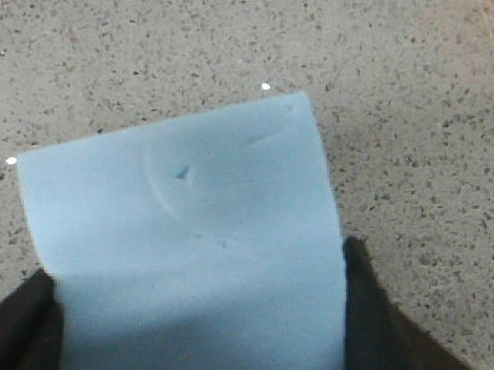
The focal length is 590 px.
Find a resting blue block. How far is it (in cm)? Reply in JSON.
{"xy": [185, 233], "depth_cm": 10.7}
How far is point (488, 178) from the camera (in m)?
0.244
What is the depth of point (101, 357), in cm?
10.7
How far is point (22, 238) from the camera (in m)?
0.229
